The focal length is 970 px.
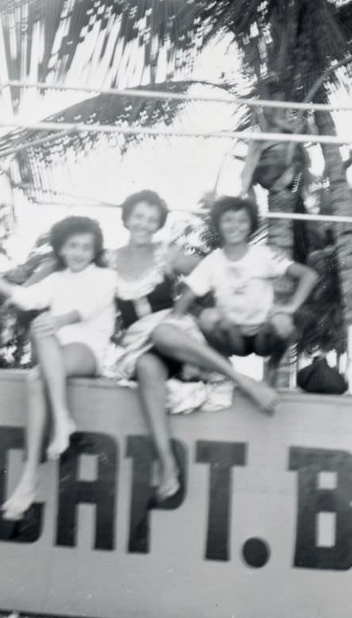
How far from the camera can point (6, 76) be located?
4.23 m

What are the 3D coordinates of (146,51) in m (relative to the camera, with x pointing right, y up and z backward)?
(-0.15, 1.31, -4.87)

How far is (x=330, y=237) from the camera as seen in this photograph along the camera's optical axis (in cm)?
739

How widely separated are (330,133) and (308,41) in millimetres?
925

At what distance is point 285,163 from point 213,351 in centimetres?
187

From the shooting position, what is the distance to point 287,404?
132 inches

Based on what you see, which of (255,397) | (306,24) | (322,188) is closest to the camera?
(255,397)

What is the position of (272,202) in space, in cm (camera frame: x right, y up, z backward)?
(53, 58, -528)

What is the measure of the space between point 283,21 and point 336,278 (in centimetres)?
257

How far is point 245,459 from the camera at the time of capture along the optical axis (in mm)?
3350

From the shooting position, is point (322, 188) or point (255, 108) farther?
point (322, 188)

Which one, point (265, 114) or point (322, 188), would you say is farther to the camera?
point (322, 188)

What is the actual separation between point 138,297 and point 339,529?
3.46 feet

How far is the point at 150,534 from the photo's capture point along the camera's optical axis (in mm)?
3370

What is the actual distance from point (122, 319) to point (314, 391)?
0.73 m

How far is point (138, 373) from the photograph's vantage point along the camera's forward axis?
131 inches

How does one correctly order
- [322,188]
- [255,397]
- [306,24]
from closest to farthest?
[255,397], [306,24], [322,188]

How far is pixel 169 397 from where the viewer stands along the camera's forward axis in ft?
11.0

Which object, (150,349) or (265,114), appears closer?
(150,349)

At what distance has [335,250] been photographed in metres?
6.67

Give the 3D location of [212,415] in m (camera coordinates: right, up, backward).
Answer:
(0.13, -0.37, -3.36)

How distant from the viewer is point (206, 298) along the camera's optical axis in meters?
4.43

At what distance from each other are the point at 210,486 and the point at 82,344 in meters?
0.67
